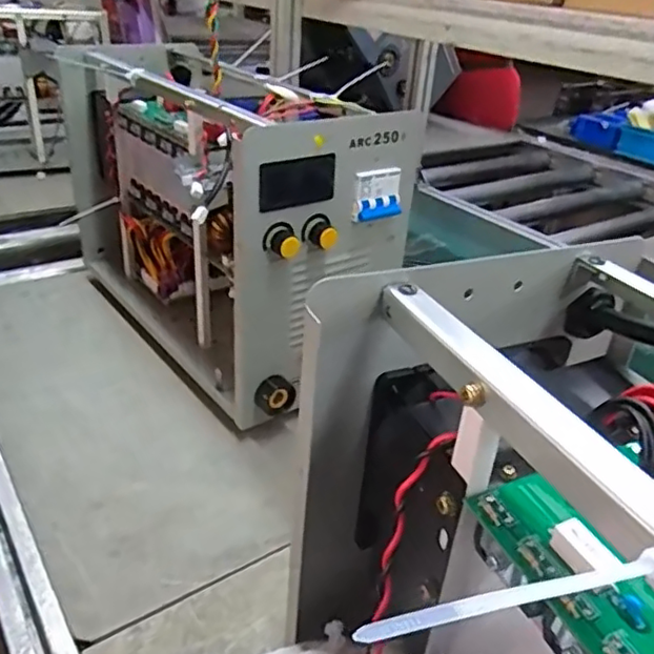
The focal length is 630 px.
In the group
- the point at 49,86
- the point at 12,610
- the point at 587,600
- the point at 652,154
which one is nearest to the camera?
the point at 587,600

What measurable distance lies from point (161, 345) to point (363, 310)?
0.527m

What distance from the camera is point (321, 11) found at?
1086 millimetres

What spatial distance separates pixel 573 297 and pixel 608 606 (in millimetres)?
173

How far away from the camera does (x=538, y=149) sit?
197.4cm

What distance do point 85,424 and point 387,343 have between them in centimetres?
46.6

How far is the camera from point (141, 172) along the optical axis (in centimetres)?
79.8

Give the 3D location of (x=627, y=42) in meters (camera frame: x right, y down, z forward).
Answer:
(0.326, -0.309, 0.687)

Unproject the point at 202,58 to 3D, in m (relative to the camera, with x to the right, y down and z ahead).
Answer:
(-0.165, -0.355, 0.835)

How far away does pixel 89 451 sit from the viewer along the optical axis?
0.623m

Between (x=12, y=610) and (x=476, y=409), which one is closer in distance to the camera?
(x=476, y=409)

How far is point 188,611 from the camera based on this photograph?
1.565 feet

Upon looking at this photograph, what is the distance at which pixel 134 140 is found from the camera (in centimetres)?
77.9

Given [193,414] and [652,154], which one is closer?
[193,414]

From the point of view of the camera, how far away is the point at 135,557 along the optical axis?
20.35 inches

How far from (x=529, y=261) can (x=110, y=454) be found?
46.8 cm

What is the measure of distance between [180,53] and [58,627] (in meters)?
0.731

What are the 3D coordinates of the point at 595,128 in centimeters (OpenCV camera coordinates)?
(81.3, -60.0, 191.1)

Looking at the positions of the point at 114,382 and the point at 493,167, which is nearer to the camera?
the point at 114,382

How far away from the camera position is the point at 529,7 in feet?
2.585

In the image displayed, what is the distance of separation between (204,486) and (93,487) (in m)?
0.100

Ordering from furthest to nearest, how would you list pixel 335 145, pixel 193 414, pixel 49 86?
pixel 49 86, pixel 193 414, pixel 335 145

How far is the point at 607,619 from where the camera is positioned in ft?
0.646
